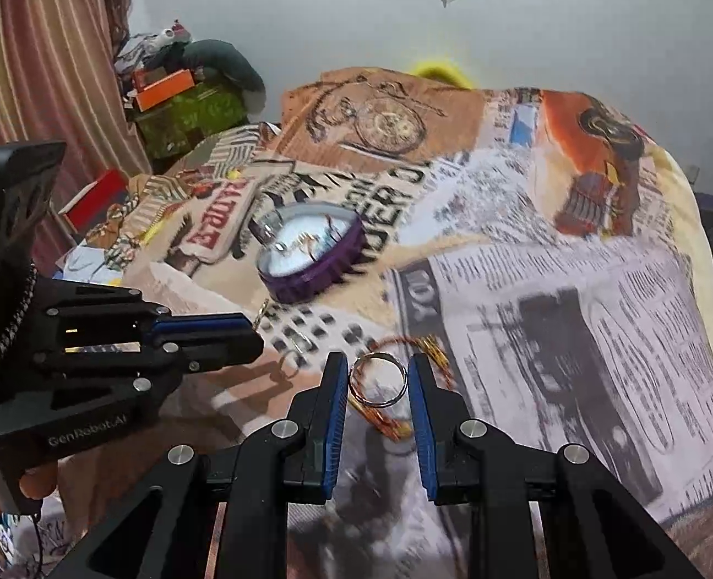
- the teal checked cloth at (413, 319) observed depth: not found
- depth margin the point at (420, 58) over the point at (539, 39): 270 mm
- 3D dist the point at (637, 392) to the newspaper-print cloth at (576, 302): 84 mm
